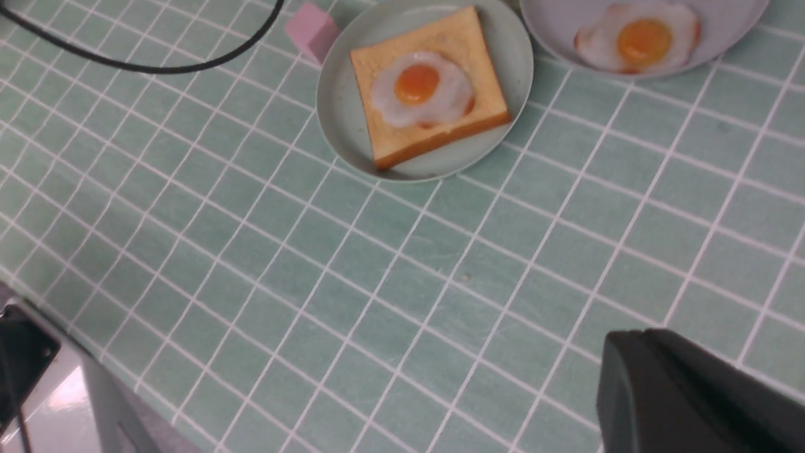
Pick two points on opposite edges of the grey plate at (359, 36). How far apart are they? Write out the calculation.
Physical size ≈ 18.8 cm
Edges: (317, 90), (529, 90)
Apparent size = 529 − 317 = 212 px
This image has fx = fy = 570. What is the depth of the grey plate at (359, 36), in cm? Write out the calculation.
Depth = focal length × physical size ÷ apparent size = 570 × 18.8 ÷ 212 = 50.5 cm
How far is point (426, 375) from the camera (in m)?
0.419
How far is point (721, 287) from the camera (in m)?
0.379
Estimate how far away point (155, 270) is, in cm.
52.6
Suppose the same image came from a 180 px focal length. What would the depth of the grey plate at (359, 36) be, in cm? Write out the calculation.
Depth = focal length × physical size ÷ apparent size = 180 × 18.8 ÷ 212 = 16.0 cm
